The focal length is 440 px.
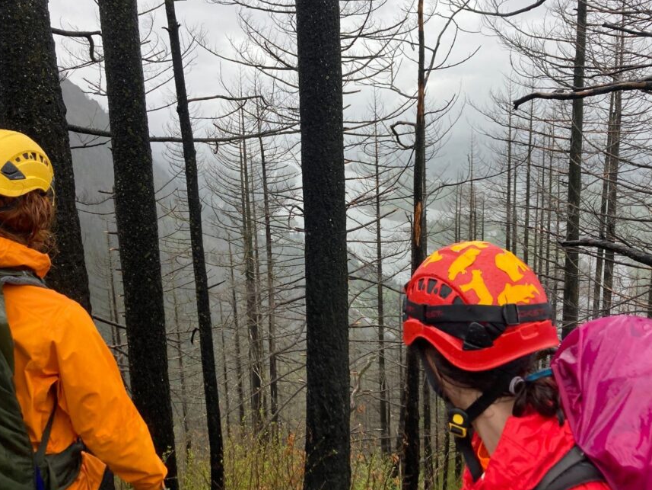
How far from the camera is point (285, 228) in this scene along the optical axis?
1005 centimetres

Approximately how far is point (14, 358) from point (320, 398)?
274cm

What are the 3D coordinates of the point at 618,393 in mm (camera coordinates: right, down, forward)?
(686, 347, 1003)

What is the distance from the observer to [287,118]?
916cm

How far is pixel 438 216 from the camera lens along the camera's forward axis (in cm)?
2789

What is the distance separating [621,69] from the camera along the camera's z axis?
4.00 metres

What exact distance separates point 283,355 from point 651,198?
13607 millimetres

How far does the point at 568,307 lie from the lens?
10.6 m

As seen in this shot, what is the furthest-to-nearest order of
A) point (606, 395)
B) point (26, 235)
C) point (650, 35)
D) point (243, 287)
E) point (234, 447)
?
point (243, 287)
point (234, 447)
point (650, 35)
point (26, 235)
point (606, 395)

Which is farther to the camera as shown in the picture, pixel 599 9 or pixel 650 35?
pixel 599 9

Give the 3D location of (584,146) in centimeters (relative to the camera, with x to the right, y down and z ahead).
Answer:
(749, -284, 1235)

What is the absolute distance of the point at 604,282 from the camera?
40.0 feet

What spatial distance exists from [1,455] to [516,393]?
5.72 feet

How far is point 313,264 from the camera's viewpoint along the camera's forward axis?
13.2 feet

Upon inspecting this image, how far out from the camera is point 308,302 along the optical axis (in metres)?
4.11

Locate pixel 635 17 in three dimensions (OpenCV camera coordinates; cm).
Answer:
(383, -281, 522)

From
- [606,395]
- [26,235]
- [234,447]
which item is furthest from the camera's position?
[234,447]

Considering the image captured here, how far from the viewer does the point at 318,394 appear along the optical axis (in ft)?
13.1

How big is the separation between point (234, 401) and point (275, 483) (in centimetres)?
1197

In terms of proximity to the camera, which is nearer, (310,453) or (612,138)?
(310,453)

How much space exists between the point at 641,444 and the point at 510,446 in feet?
0.94

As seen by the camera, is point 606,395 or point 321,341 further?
point 321,341

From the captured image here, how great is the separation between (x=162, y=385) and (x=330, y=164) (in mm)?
3045
